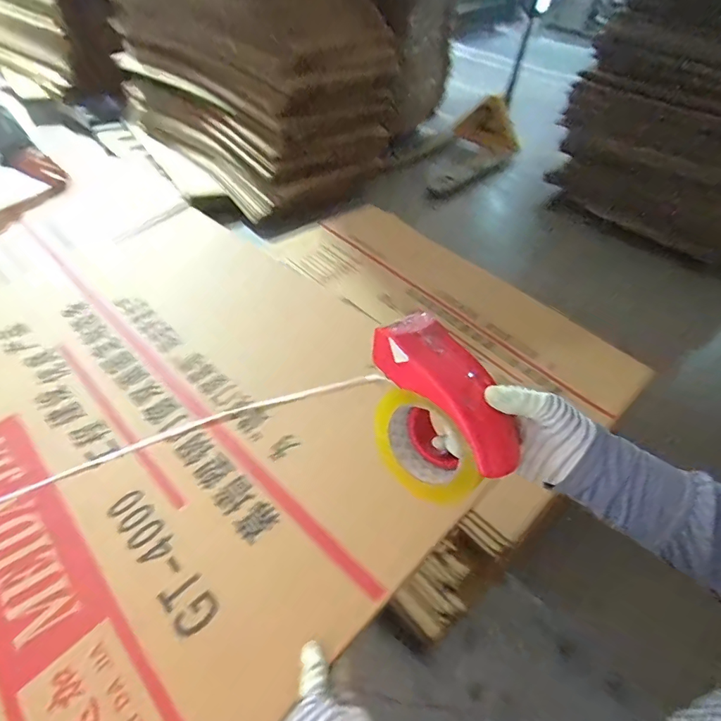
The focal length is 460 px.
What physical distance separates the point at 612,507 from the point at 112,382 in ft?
2.49

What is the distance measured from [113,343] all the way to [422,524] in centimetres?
66.2

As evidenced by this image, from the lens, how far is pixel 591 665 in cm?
129.4

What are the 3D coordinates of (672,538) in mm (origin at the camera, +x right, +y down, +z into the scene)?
(269, 154, 398)

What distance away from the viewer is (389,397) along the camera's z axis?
463 mm

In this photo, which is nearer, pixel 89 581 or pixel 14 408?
pixel 89 581

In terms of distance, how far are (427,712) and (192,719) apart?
109.1 cm

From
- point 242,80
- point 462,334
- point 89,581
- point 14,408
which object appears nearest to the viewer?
point 89,581

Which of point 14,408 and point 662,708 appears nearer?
point 14,408

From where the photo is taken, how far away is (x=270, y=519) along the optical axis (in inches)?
23.15

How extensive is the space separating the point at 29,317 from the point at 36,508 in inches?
18.74

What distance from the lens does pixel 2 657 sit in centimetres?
50.9

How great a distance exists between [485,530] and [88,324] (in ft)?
3.38

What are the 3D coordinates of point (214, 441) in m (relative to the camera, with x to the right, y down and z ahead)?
(-0.212, 0.118, 0.671)

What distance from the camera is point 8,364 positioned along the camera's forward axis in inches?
33.34

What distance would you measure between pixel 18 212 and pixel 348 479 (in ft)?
4.04

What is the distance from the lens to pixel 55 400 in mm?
780

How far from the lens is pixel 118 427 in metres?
0.72

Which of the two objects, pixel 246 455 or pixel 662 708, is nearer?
pixel 246 455

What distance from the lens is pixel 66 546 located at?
584 mm

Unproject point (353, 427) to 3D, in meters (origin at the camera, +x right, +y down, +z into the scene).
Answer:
(-0.010, 0.097, 0.664)

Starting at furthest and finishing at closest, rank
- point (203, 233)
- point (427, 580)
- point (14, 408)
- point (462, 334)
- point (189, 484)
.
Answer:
1. point (462, 334)
2. point (427, 580)
3. point (203, 233)
4. point (14, 408)
5. point (189, 484)

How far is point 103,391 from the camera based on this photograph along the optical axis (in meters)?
0.78
